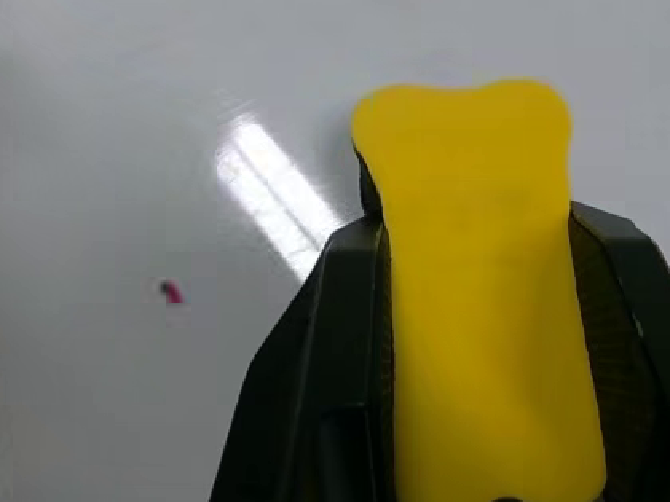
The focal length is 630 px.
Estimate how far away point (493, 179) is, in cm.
9.8
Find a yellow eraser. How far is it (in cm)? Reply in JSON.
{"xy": [493, 391], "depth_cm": 8.2}
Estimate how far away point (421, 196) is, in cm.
9.6
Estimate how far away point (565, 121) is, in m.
0.104
